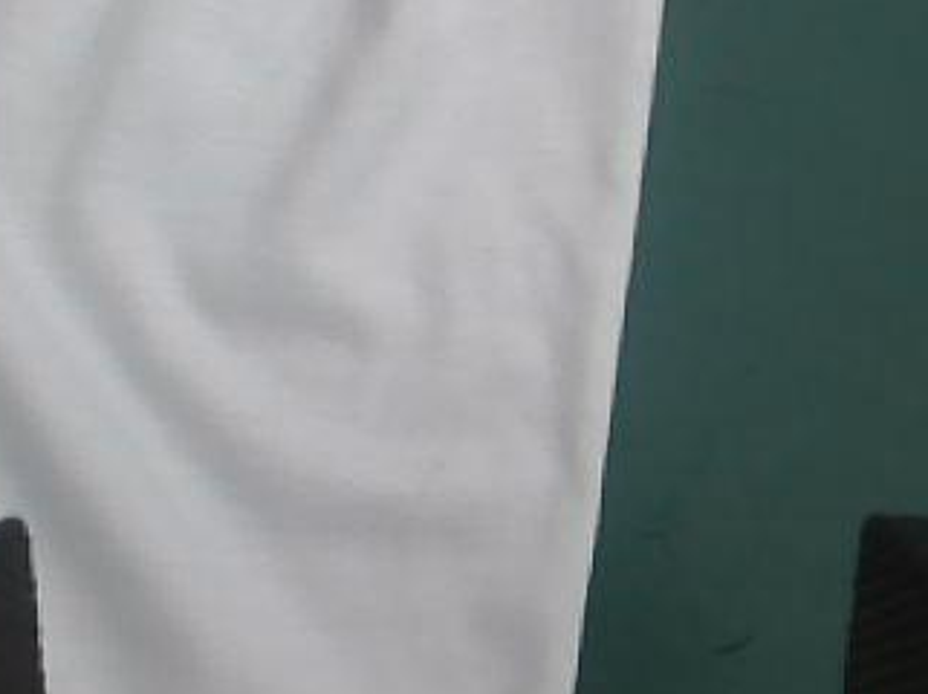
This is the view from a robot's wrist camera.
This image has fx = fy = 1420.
Measured against the claw, the cloth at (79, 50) lies left.
In the gripper's forward direction, the gap from the tips to the cloth measures 17.5cm.
